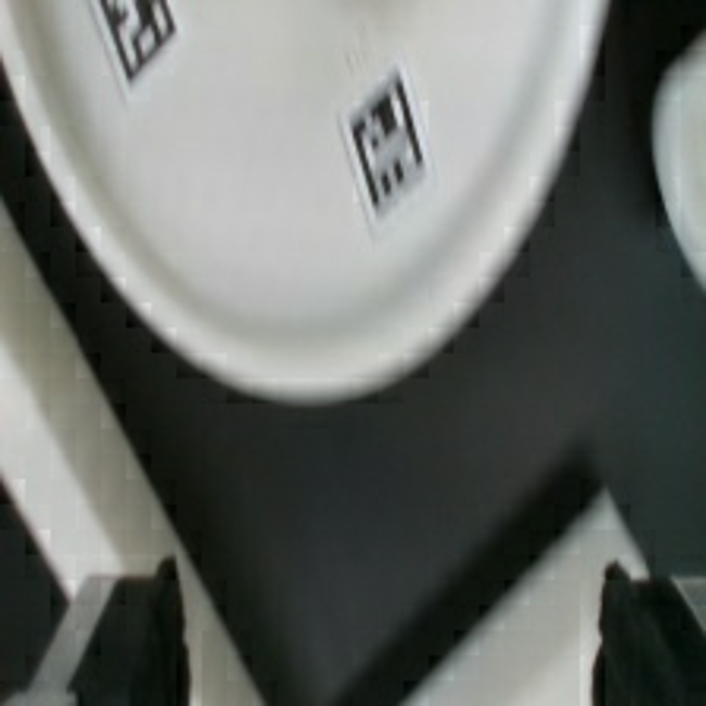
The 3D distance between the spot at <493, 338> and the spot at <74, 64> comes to 155 millimetres.
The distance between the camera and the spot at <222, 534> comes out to 204 millimetres.
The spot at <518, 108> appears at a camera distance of 169 millimetres.
